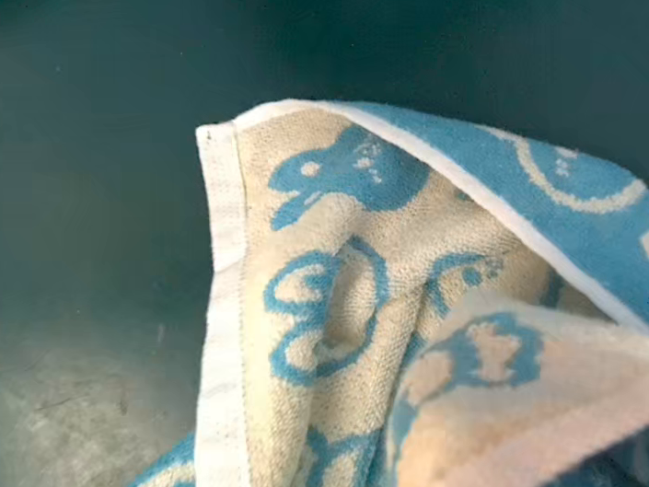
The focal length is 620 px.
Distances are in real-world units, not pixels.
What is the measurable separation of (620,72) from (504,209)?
0.08 metres

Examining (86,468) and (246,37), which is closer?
(86,468)

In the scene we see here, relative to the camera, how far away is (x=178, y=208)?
9.85 inches

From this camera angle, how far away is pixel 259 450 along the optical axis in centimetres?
17.6

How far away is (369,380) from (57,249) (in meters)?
0.14

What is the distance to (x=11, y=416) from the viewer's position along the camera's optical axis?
0.24 meters

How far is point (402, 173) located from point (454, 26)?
7.2 centimetres

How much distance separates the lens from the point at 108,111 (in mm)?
271

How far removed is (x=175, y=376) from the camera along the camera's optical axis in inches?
9.10

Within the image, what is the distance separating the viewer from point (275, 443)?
177mm

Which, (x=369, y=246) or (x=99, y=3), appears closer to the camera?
(x=369, y=246)

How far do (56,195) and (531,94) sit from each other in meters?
0.19

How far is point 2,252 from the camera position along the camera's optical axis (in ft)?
0.86

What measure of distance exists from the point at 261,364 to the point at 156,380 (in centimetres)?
6.5

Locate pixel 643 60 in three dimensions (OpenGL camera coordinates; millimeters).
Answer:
(124, 66, -224)

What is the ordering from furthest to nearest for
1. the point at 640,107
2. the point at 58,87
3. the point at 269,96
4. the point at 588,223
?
the point at 58,87 → the point at 269,96 → the point at 640,107 → the point at 588,223

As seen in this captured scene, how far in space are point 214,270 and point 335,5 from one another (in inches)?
4.58

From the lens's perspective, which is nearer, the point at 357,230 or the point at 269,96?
the point at 357,230

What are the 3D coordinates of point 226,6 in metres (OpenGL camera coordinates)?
(-0.041, 0.098, -0.273)

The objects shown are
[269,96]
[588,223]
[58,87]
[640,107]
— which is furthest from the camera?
[58,87]

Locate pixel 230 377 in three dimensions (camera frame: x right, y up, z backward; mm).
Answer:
(-26, -36, -186)

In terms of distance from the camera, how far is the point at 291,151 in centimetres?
23.3

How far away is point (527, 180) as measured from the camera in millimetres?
196
